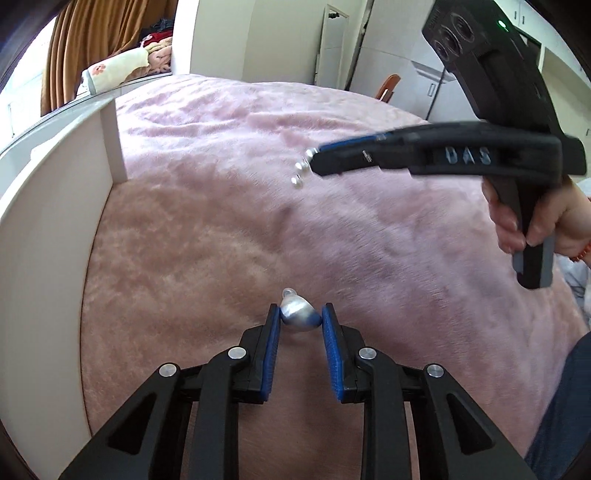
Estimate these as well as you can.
[request] depth check: the spot at pixel (469, 382) vs the spot at pixel (472, 302), which is farther
Tell me briefly.
[reply] The spot at pixel (472, 302) sits farther back.
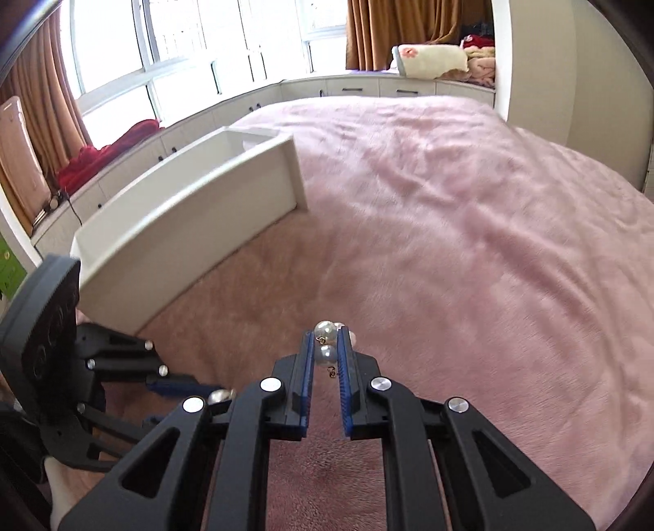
[request] depth check: the spot at pixel (508, 275) vs the spot at pixel (262, 105), which is farther
Tell me briefly.
[reply] The spot at pixel (262, 105) sits farther back.
